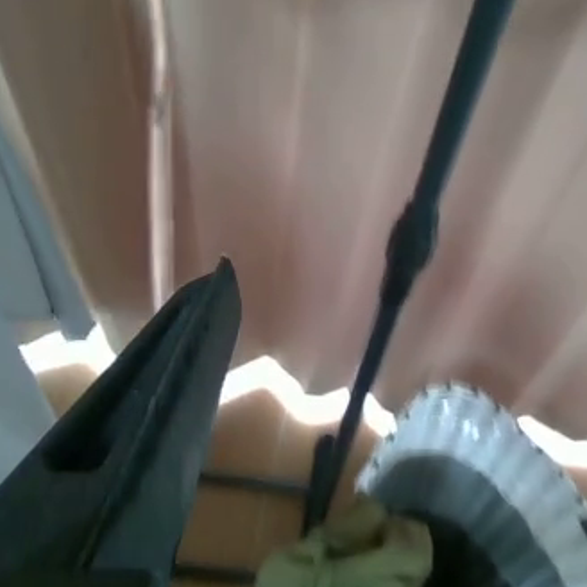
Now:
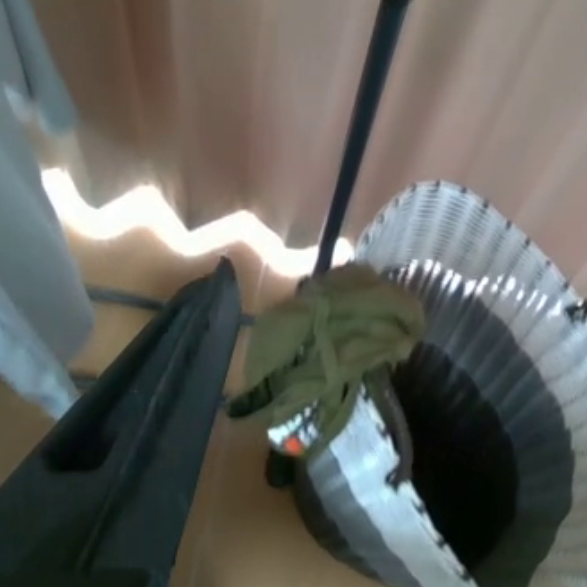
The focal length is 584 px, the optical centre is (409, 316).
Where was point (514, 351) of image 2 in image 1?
[531, 542]
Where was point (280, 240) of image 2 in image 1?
[301, 388]
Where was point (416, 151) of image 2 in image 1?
[432, 328]
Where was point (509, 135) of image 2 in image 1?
[523, 315]
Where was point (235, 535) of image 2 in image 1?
out of view
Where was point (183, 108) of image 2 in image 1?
hidden
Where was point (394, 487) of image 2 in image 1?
out of view
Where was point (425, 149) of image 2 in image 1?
[441, 327]
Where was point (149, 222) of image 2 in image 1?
hidden
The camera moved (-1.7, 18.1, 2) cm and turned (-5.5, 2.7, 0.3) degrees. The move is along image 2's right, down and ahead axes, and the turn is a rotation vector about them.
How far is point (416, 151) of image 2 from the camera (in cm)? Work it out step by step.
Same point in image 1: (432, 328)
Lens distortion: small
With the camera's turn undone = (432, 328) rotated by (5.5, -2.7, -0.3) degrees = (404, 272)
Parallax in y = 272 - 151 = 121 px
Pixels from centre = 272 - 316 = -44 px
Depth = (focal length * move down - pixels from centre * move ahead) / parallax = (584 * 18.1 - (-44) * 2) / 121 = (10570.4 - (-88)) / 121 = 10658.4 / 121 = 88.1 cm
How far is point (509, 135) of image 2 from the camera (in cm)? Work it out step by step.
Same point in image 1: (523, 315)
Lens distortion: small
With the camera's turn undone = (523, 315) rotated by (5.5, -2.7, -0.3) degrees = (495, 258)
Parallax in y = 258 - 135 = 123 px
Pixels from centre = 258 - 316 = -58 px
Depth = (focal length * move down - pixels from centre * move ahead) / parallax = (584 * 18.1 - (-58) * 2) / 123 = (10570.4 - (-116)) / 123 = 10686.4 / 123 = 86.9 cm
